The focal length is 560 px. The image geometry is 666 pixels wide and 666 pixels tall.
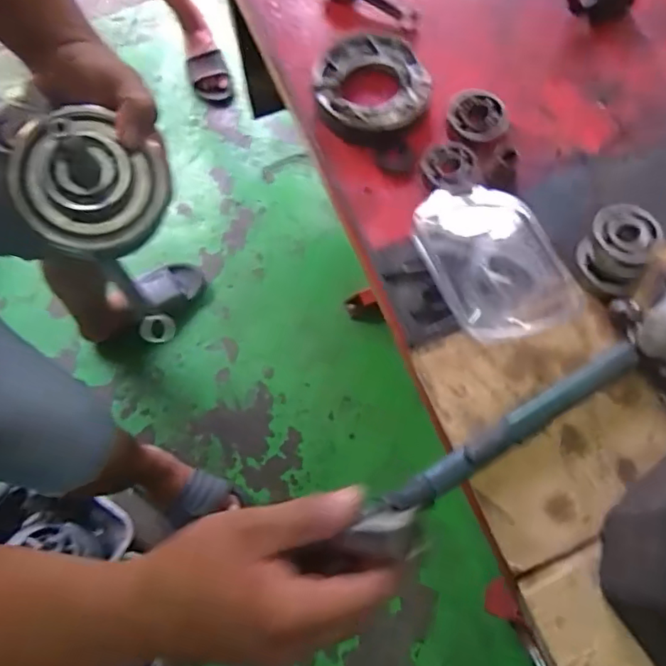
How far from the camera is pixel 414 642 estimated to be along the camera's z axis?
3.400 feet

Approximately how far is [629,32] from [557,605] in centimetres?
59.2

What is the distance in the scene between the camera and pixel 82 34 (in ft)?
1.294

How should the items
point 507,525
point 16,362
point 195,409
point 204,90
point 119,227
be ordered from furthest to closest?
point 204,90
point 195,409
point 16,362
point 507,525
point 119,227

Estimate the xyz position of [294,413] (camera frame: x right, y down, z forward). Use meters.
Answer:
(-0.081, 0.167, 1.168)

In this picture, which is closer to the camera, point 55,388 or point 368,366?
point 55,388

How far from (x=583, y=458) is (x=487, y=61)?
1.406 feet

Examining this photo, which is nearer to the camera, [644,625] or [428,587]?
[644,625]

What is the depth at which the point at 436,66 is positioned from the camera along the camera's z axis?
61.7cm

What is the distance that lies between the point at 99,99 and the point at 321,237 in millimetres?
923

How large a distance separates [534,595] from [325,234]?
3.211 ft

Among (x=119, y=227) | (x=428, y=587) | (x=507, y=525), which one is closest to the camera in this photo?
(x=119, y=227)

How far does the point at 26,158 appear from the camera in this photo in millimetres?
353

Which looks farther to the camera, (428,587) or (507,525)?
(428,587)

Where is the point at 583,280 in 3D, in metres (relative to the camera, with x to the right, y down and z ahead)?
(0.229, -0.048, 0.512)

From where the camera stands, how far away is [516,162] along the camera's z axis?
1.751ft

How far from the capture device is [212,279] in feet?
4.181

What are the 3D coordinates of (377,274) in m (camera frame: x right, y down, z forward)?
(0.042, -0.056, 0.529)

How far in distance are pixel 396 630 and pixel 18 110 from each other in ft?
3.337

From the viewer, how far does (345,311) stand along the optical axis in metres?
1.225

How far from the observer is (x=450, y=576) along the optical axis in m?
1.039

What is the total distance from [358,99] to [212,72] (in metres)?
1.009

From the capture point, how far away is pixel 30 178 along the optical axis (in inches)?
14.05
